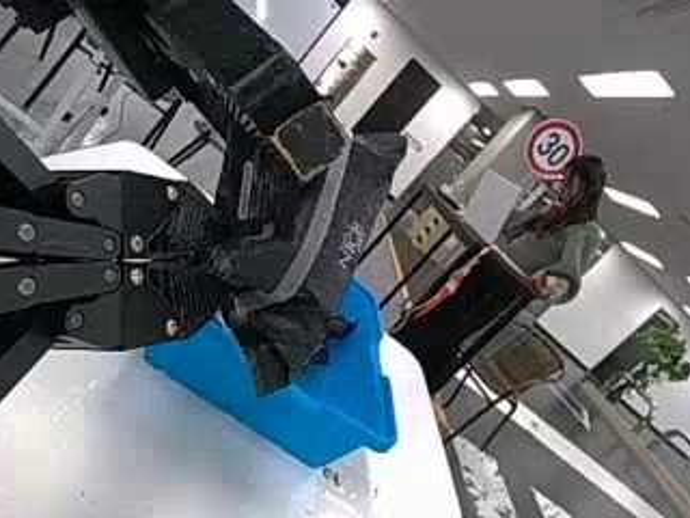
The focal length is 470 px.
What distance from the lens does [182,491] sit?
12.61 inches

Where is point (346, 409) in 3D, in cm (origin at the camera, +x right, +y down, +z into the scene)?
(0.2, 15.5, 48.5)

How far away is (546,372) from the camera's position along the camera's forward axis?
2.44 metres

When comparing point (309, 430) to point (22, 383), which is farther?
point (309, 430)

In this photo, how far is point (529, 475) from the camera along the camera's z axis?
292.5cm

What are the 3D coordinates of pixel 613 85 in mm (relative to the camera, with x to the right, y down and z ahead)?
(2340, -1517, 3901)

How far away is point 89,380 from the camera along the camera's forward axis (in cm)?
33.8

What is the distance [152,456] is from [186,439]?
3.3 cm

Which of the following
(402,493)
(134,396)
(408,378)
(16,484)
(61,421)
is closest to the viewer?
(16,484)

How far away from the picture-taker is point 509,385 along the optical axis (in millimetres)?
2450

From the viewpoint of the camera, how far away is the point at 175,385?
0.39 metres

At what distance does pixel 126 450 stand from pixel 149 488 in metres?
0.03

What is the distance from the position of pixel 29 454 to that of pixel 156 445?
7.9 cm

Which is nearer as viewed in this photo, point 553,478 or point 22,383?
point 22,383

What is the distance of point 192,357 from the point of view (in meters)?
0.37

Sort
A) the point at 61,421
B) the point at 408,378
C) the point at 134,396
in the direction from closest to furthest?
the point at 61,421 → the point at 134,396 → the point at 408,378

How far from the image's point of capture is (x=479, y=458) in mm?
2616

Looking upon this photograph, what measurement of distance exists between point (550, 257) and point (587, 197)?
303 mm

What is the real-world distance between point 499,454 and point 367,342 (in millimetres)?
2732

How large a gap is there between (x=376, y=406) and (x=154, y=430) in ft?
0.66

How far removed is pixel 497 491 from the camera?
2.43 meters

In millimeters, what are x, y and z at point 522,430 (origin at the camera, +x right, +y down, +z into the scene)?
(1404, 1354, 3599)

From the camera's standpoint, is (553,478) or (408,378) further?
(553,478)
